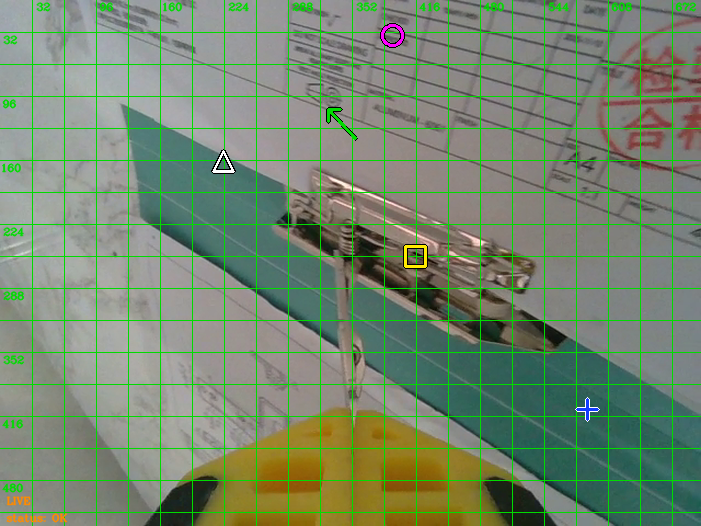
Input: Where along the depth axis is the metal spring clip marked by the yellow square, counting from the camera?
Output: 0.127 m
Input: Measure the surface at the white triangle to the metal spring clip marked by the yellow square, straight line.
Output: 0.087 m
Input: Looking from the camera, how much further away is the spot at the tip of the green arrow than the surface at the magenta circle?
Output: 0.021 m
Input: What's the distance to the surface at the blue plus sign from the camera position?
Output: 0.113 m
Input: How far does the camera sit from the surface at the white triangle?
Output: 0.166 m
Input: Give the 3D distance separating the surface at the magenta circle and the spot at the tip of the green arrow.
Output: 0.029 m
